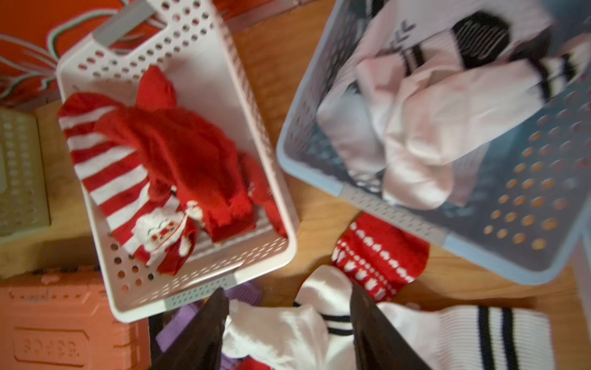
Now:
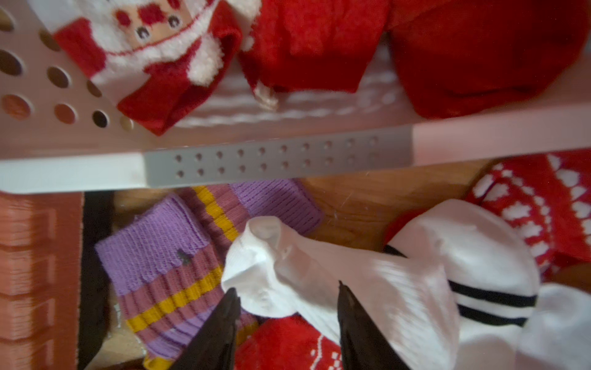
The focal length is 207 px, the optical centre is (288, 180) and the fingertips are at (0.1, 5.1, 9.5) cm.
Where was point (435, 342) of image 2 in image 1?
[307, 351]
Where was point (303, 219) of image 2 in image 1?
[252, 296]
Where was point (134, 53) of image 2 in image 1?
[159, 246]
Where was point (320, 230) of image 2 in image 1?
[264, 298]
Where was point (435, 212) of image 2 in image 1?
[311, 276]
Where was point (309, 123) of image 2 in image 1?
[241, 244]
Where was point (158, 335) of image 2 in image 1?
out of view
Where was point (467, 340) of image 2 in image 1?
[335, 347]
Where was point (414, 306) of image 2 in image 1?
[296, 334]
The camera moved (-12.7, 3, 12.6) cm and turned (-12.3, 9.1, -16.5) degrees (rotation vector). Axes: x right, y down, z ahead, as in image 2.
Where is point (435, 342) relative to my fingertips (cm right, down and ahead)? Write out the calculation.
In image 1: (307, 351)
Lens distortion: small
Without the rotation = (307, 351) rotated by (12.3, -9.1, 16.5) degrees = (236, 283)
Parallax in x = 236 - 435 = -199 px
Pixels from centre = 236 - 288 = -52 px
Depth = (focal length * move right - pixels from centre * move ahead) / parallax = (207 * (-12.7) - (-52) * 12.6) / (-199) = (-2628.9 - (-655.2)) / (-199) = -1973.7 / (-199) = 9.9 cm
Right of the camera ~ 7.1 cm
Down from the camera ~ 7.3 cm
Offset = (right, down, depth) - fingertips = (7.1, 7.3, 9.9) - (0.1, 5.1, 9.5) = (7.0, 2.2, 0.4) cm
Between the fingers? no
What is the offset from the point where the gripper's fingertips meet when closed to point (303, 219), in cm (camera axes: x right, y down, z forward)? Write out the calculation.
In image 1: (252, 296)
Lens distortion: small
Without the rotation = (252, 296) rotated by (12.3, -9.1, 16.5) degrees = (197, 229)
Parallax in x = 197 - 303 = -106 px
Pixels from centre = 197 - 288 = -91 px
Depth = (focal length * move right - pixels from centre * move ahead) / parallax = (207 * (-12.7) - (-91) * 12.6) / (-106) = (-2628.9 - (-1146.6)) / (-106) = -1482.3 / (-106) = 14.0 cm
Right of the camera ~ 1.0 cm
Down from the camera ~ 2.4 cm
Offset = (right, down, depth) - fingertips = (1.0, 2.4, 14.0) - (0.1, 5.1, 9.5) = (0.9, -2.7, 4.5) cm
Between the fingers? no
